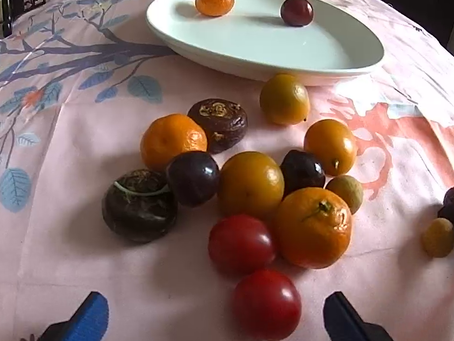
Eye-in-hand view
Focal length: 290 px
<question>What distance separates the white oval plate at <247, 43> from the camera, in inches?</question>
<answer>10.3 inches</answer>
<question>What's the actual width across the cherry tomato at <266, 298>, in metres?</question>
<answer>0.029 metres</answer>
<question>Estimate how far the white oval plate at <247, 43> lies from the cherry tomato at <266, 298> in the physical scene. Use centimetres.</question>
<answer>25.7 centimetres</answer>
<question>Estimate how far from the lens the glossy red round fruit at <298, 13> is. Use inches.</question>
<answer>10.9 inches</answer>
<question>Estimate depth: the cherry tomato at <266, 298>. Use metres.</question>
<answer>0.114 metres</answer>
